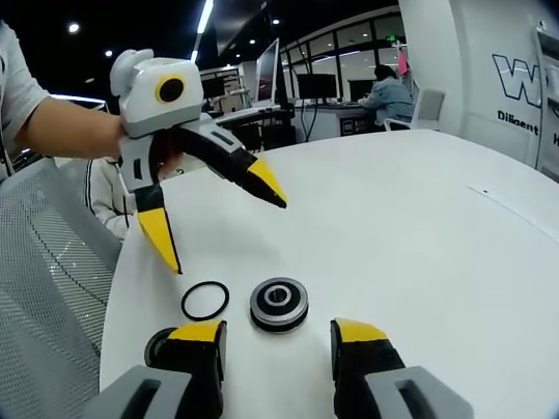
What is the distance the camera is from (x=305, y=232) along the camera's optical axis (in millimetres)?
247

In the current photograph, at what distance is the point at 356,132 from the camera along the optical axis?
6.470 ft

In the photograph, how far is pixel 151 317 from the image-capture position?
0.15 meters

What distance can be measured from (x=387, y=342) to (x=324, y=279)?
0.370 ft

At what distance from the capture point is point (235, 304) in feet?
0.55

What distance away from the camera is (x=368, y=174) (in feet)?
1.24

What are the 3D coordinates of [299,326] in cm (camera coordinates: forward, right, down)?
(14.3, 1.5, 8.4)

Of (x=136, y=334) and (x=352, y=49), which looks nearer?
(x=136, y=334)

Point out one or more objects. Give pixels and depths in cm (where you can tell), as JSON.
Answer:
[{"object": "ring", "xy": [204, 300]}, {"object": "wheel", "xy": [279, 302], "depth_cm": 14.5}]

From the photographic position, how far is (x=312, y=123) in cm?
204.2

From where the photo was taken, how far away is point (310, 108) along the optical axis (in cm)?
209.7

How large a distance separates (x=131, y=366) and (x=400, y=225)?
1.011ft

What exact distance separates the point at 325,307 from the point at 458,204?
0.27 m

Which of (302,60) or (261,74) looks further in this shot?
(302,60)

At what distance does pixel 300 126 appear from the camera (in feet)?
7.42

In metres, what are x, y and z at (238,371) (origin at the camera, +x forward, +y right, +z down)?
(0.115, -0.027, 0.107)

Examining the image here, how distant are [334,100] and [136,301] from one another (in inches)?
125.62

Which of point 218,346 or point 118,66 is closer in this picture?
point 218,346
